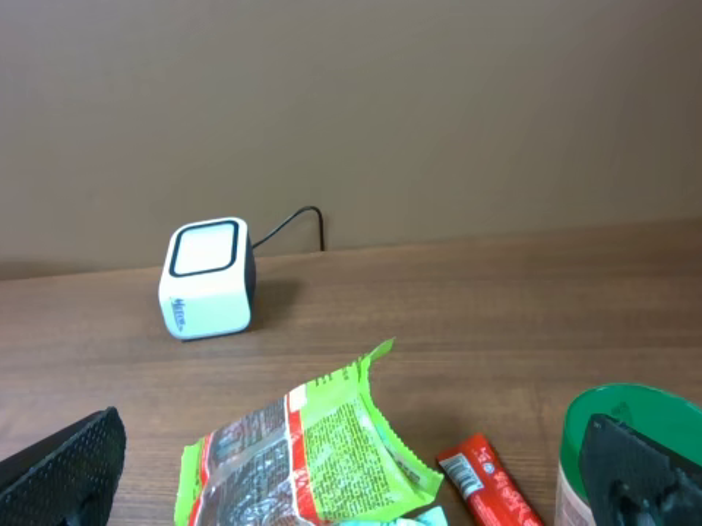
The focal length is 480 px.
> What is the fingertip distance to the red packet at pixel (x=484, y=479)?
220 millimetres
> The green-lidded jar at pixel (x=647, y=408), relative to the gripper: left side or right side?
Right
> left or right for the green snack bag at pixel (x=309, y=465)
Left
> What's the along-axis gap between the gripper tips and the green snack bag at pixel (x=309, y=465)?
112 millimetres
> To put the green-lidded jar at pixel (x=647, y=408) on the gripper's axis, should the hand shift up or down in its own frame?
Down
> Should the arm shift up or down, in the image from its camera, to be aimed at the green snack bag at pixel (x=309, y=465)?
Down
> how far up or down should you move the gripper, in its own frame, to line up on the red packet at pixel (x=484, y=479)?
161 millimetres down
